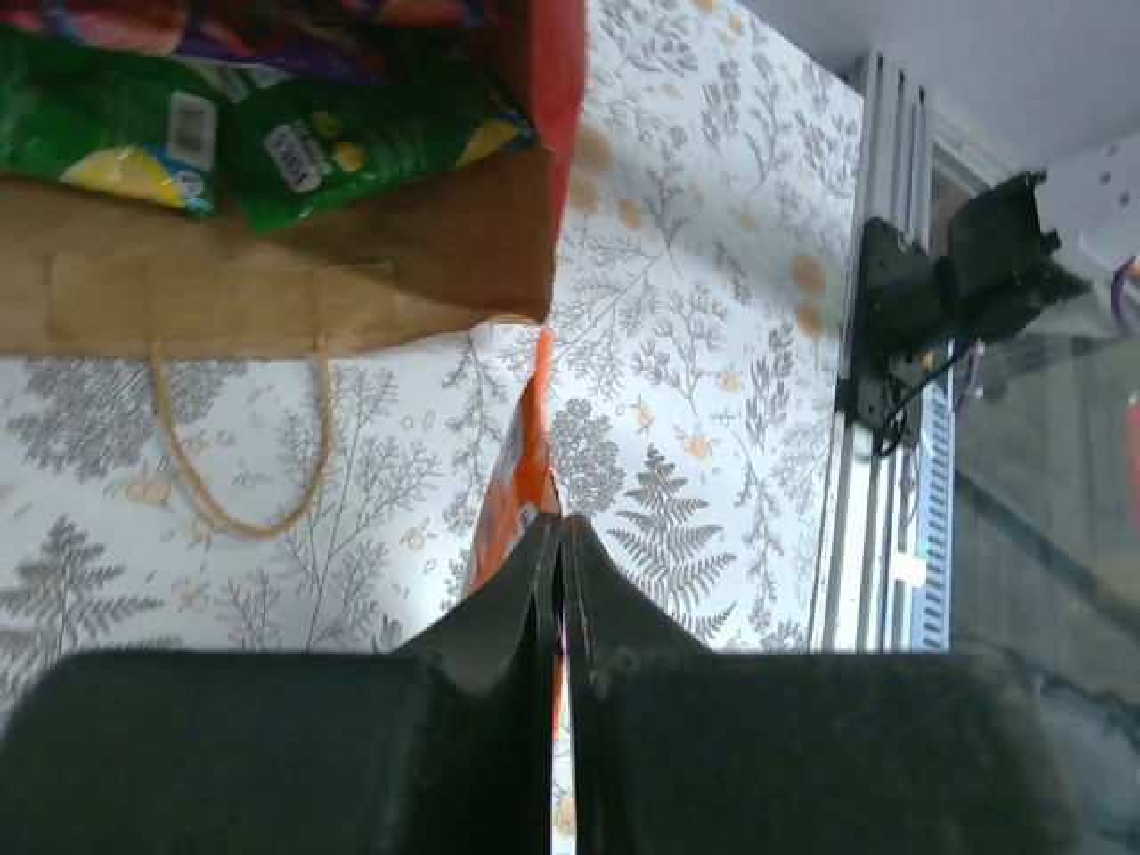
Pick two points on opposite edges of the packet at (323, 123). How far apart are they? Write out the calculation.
Real span ≈ 13.5 cm
Opposite edges: (225, 157), (480, 71)
Span in the image = √((480 - 225)² + (157 - 71)²) = 269 px
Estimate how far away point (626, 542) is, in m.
0.405
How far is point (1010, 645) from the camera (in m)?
0.541
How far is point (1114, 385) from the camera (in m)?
0.728
